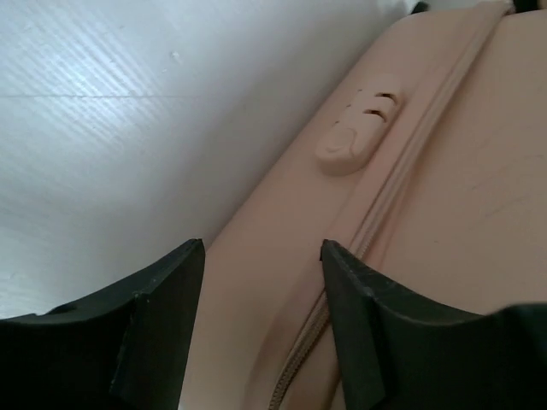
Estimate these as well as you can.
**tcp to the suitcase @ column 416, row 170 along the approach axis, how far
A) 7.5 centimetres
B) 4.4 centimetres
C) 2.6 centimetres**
B)

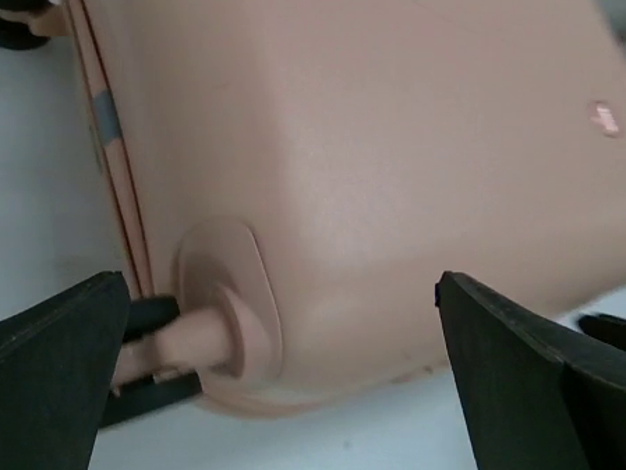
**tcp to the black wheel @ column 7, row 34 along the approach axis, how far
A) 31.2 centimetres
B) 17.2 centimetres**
A)

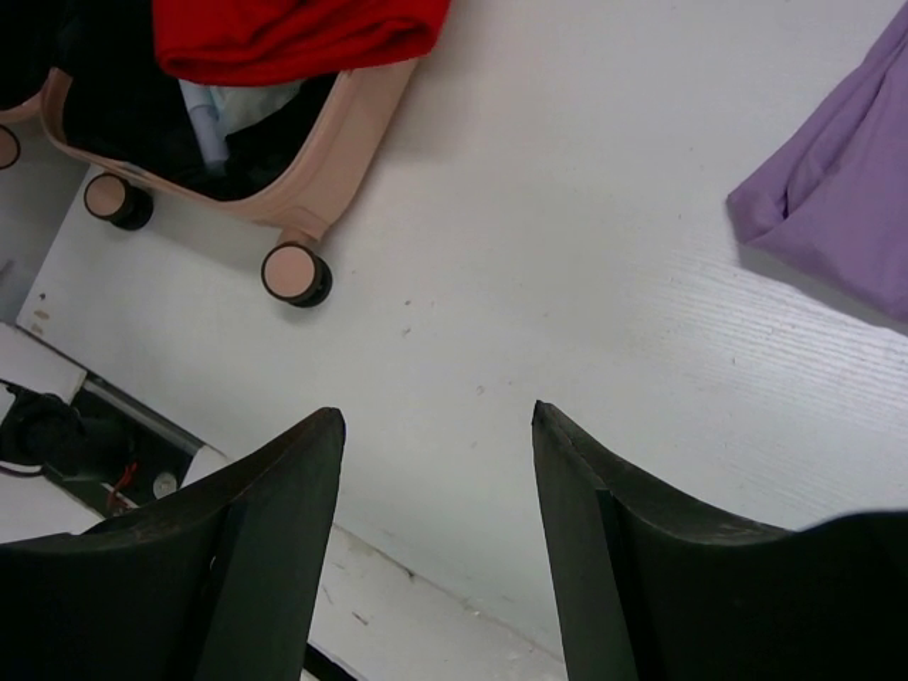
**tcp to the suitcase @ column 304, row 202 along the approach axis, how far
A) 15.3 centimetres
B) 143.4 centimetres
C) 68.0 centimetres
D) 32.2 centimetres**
D)

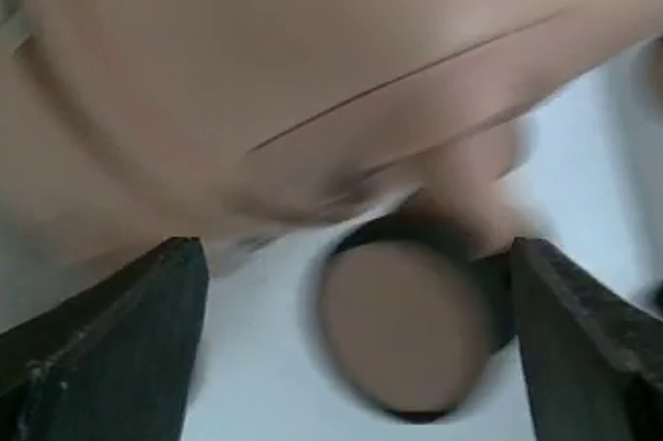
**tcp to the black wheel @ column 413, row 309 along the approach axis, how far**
1.5 centimetres

